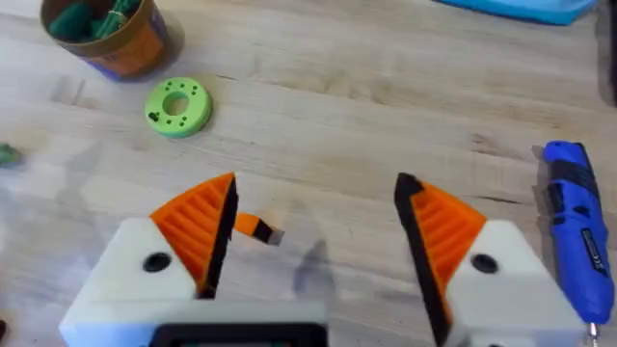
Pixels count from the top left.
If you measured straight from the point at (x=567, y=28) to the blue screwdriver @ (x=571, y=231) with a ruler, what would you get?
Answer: Around 31.1 centimetres, point to point.
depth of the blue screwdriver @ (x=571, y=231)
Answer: Roughly 38.5 centimetres from the viewpoint.
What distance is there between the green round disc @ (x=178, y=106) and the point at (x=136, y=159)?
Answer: Best guess: 9.4 centimetres.
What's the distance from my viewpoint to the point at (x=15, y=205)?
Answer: Maybe 47.4 centimetres.
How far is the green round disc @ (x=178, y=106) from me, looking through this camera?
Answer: It's about 50.3 centimetres away.
